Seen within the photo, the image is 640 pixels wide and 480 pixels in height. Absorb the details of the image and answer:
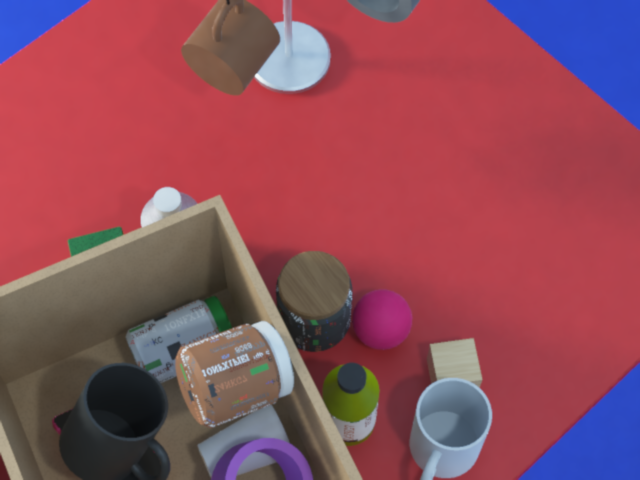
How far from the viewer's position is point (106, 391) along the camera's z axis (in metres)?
1.365

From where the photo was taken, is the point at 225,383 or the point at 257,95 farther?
the point at 257,95

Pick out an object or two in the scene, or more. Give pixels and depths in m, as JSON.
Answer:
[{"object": "bottle", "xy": [352, 401], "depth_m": 1.355}]

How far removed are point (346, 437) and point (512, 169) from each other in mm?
414

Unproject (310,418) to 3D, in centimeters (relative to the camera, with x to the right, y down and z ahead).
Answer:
(-1.0, 18.2, 131.5)

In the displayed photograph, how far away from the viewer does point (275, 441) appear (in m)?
1.355

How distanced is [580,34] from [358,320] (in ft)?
4.358

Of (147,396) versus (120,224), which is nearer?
(147,396)

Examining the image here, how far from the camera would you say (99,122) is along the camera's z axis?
64.66 inches

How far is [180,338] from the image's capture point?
1.442m

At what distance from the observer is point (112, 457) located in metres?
1.305

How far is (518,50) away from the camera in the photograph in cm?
169.0

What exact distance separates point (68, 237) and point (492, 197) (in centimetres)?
52.2

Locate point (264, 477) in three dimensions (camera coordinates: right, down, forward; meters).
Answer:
(-0.062, 0.265, 1.445)

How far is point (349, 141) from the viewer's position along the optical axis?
5.353 ft

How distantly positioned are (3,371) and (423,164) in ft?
1.859

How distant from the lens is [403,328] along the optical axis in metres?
1.468

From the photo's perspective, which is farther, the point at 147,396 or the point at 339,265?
the point at 339,265
